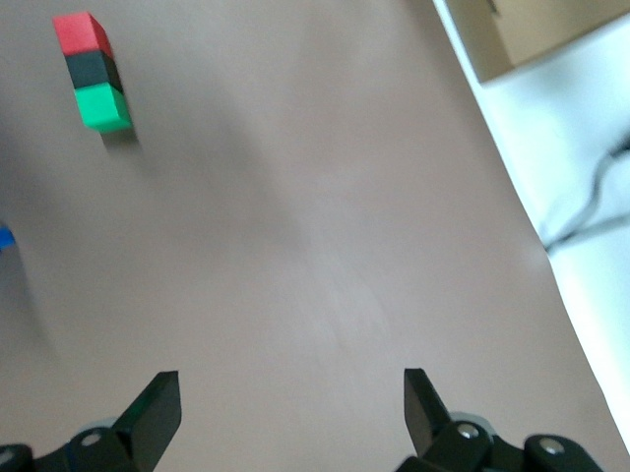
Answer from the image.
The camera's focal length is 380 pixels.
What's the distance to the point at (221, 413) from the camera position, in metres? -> 0.445 metres
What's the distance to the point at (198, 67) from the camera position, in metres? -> 0.412 metres
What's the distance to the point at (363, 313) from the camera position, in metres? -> 0.454 metres
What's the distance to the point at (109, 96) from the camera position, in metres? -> 0.371 metres
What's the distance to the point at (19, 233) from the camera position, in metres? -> 0.405 metres
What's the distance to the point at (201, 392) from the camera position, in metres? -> 0.440 metres
